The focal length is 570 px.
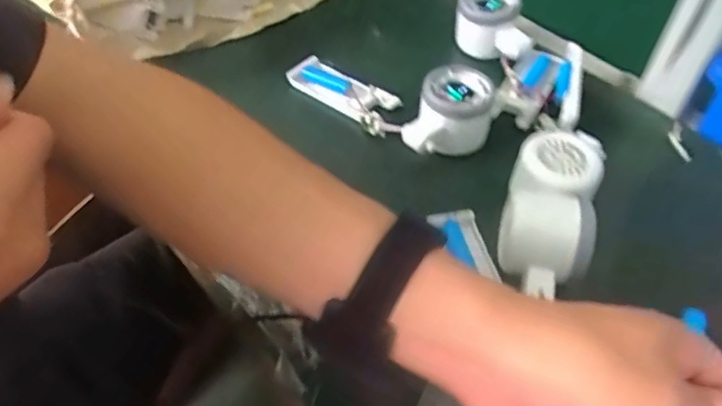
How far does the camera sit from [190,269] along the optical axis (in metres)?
0.417

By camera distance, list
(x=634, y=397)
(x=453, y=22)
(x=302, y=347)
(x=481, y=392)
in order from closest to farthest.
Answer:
(x=634, y=397), (x=481, y=392), (x=302, y=347), (x=453, y=22)

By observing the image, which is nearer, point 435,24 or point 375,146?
point 375,146

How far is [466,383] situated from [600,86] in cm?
41.2

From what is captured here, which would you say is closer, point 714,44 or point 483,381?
point 483,381

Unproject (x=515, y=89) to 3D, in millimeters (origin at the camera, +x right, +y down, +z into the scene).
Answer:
(145, -107, 541)

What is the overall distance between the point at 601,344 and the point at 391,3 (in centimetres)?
57.3

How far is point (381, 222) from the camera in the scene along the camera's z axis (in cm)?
26.3

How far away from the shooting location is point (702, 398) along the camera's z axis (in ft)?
0.840

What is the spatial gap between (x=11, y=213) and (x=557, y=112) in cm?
43.7

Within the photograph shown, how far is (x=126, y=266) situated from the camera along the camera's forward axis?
66.0cm

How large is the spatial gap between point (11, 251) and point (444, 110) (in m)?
0.337

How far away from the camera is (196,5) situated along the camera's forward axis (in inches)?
26.75

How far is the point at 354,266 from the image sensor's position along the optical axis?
0.845ft

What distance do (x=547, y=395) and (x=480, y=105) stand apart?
283 mm

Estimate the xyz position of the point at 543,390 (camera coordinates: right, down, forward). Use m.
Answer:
(0.073, 0.075, 0.230)

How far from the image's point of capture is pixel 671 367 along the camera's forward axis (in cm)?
23.0

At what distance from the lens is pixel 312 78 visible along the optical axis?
22.00 inches

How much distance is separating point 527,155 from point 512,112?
0.131 metres

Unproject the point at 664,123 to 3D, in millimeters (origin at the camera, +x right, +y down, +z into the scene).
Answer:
(261, -68, 493)

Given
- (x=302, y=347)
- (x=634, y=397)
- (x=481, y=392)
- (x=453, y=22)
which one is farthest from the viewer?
(x=453, y=22)

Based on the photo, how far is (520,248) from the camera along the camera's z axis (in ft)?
1.340

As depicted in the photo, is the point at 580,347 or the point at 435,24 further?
the point at 435,24
